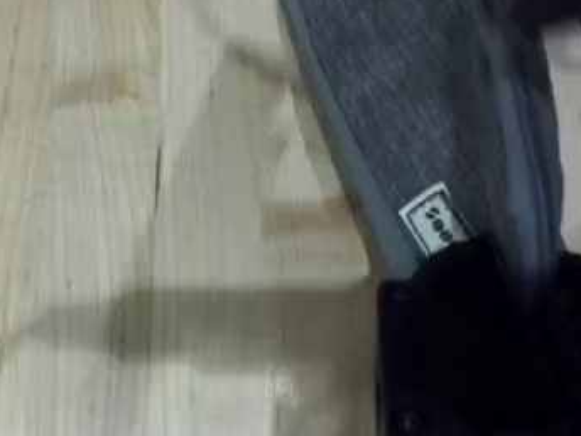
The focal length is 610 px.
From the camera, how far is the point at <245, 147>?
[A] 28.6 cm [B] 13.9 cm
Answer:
A
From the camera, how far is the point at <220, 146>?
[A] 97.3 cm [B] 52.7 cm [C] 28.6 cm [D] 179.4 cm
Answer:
C
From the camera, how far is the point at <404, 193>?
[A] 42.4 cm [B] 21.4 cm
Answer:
B
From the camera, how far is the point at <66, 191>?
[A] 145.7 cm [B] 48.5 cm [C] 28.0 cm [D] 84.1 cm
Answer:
C
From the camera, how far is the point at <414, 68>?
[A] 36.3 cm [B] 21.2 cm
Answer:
B
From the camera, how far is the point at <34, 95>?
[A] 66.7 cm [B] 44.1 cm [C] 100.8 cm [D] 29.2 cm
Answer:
D
